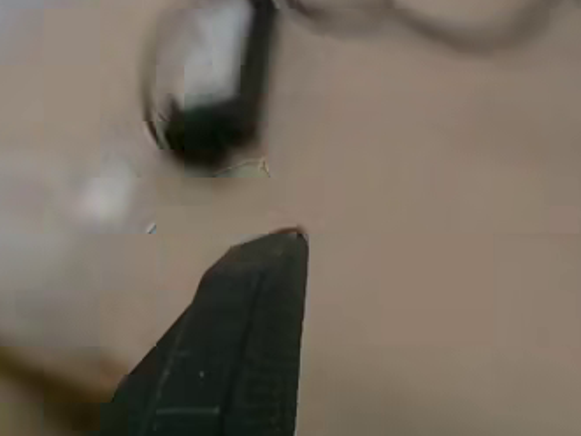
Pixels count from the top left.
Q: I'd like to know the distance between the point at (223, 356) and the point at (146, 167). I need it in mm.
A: About 263 mm apart.
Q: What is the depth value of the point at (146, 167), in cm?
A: 32.2 cm, roughly.
